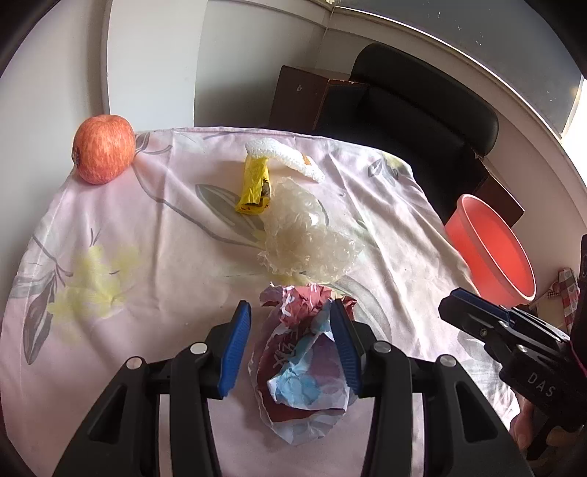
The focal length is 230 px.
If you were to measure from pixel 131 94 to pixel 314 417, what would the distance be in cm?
69.2

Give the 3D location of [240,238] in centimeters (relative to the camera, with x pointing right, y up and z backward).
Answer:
(-4.2, 0.9, -18.2)

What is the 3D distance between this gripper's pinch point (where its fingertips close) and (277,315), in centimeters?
1.0

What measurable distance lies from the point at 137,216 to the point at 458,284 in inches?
13.61

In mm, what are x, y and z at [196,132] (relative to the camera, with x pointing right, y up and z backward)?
(-126, 154, -252)

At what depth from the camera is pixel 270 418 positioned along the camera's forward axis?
104mm

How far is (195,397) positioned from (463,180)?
0.896 metres

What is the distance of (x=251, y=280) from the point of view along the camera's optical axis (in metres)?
0.164

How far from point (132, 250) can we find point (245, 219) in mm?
105

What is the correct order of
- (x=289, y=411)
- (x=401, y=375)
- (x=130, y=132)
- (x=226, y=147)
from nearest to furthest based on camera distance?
(x=401, y=375) → (x=289, y=411) → (x=130, y=132) → (x=226, y=147)

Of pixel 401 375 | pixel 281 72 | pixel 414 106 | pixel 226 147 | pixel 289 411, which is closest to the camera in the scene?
pixel 401 375

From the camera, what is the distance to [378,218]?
0.248 metres

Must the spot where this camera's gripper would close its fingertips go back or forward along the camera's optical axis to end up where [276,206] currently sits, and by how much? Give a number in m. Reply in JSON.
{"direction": "forward", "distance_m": 0.044}

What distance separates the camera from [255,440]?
0.095 m

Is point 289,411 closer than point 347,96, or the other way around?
point 289,411

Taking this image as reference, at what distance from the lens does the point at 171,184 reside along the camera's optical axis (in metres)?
0.199

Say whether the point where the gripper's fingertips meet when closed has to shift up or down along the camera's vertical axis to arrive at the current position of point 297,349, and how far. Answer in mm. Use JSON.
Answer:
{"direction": "down", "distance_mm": 23}

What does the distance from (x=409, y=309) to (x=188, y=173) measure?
0.853 ft

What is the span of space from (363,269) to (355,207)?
0.274 feet

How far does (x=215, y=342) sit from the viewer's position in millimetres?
83

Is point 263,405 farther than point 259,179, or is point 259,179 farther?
point 259,179

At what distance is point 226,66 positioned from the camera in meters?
0.732

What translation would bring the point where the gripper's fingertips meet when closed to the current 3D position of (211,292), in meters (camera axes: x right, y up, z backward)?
(-0.057, 0.005, -0.020)

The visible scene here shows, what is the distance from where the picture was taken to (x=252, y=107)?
1064 mm

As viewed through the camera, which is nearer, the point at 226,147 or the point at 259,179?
the point at 259,179

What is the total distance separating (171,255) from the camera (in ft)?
0.519

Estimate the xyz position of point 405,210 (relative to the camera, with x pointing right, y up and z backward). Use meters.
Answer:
(0.144, 0.049, -0.259)
